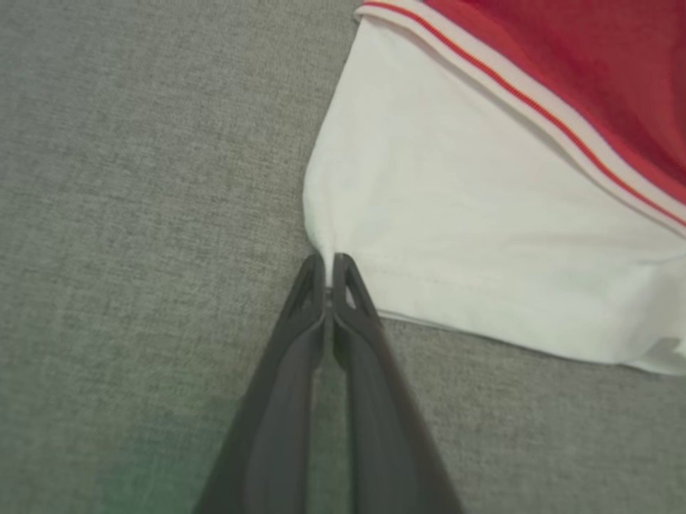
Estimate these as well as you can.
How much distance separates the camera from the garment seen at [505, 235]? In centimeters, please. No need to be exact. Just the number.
12
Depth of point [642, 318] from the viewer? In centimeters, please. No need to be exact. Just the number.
12
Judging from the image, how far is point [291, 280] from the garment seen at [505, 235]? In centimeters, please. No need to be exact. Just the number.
7
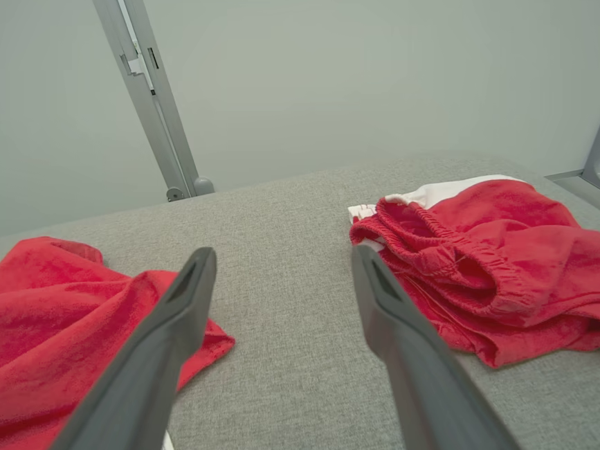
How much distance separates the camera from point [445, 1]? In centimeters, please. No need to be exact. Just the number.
56
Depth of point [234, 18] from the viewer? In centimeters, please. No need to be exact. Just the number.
50
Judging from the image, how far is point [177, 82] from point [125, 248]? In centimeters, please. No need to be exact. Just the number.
34
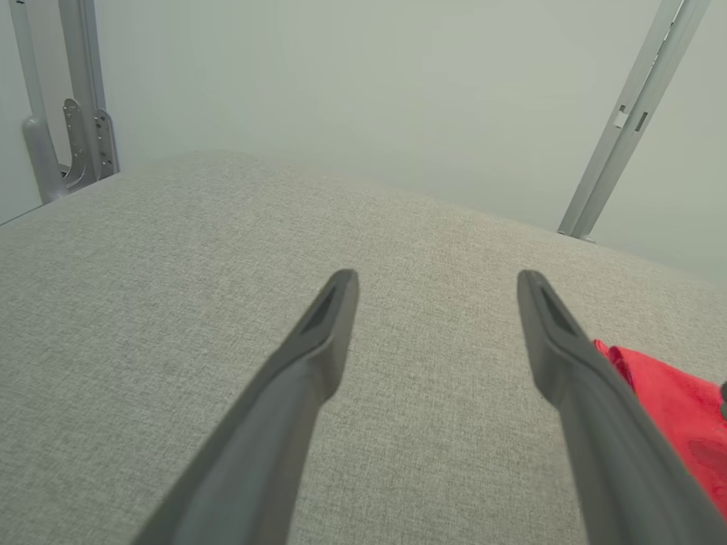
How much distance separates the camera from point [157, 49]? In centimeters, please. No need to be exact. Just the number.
71
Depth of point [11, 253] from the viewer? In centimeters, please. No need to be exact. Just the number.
28
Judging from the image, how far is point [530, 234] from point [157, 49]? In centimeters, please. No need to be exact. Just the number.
69
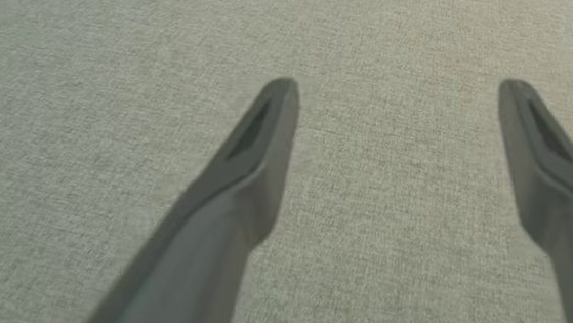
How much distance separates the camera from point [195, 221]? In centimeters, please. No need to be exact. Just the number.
8
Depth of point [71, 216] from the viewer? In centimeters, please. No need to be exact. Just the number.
21
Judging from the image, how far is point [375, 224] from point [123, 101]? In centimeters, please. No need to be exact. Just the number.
13
